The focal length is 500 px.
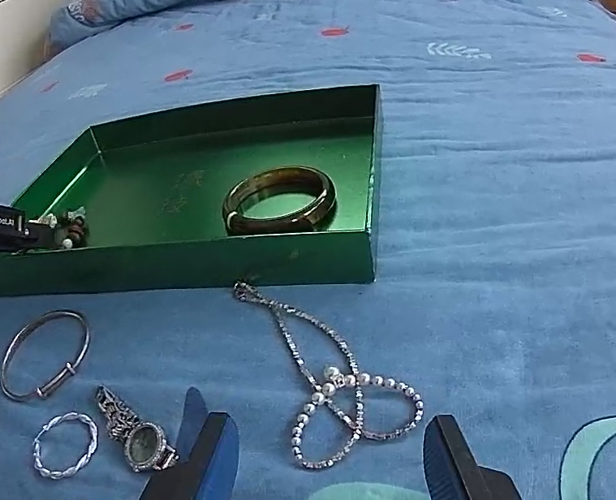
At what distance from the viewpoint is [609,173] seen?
32.4 centimetres

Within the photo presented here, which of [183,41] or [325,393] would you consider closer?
[325,393]

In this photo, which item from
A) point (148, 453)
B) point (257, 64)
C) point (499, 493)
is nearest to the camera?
point (499, 493)

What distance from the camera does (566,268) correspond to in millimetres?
255

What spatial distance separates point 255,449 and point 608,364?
0.551ft

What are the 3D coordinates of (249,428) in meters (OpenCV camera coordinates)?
(-0.027, 0.079, 0.211)

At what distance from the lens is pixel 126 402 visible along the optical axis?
9.24 inches

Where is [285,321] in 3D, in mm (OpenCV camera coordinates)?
(-12, 37, 258)

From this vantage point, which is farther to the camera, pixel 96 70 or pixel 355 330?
pixel 96 70

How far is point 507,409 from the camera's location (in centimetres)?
19.6

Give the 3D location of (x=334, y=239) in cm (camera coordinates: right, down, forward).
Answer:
(1.4, -0.6, 25.7)

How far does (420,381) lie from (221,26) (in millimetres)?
906

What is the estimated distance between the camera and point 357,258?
262 millimetres

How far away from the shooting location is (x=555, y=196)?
31.1 centimetres

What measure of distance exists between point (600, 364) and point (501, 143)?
8.88 inches

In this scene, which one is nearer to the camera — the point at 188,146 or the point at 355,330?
the point at 355,330

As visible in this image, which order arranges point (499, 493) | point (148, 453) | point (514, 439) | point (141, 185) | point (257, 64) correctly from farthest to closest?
point (257, 64)
point (141, 185)
point (148, 453)
point (514, 439)
point (499, 493)

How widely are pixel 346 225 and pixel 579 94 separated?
325mm

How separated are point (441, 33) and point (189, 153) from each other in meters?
0.452

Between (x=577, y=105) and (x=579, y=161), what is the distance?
4.84 inches

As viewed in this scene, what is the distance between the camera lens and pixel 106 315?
289 mm

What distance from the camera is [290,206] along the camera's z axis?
0.337 metres

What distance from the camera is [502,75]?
1.686 ft
